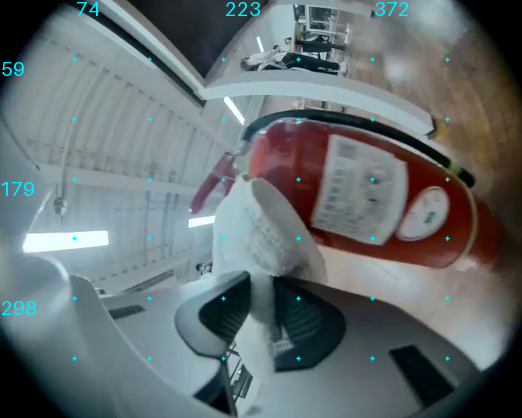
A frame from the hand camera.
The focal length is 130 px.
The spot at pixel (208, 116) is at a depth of 2.96 metres.
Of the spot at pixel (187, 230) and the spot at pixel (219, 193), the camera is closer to the spot at pixel (187, 230).
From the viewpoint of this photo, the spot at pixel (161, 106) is 1.67 metres away.
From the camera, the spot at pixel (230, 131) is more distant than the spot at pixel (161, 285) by 1.59 metres.
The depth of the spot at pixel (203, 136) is 3.07 metres.
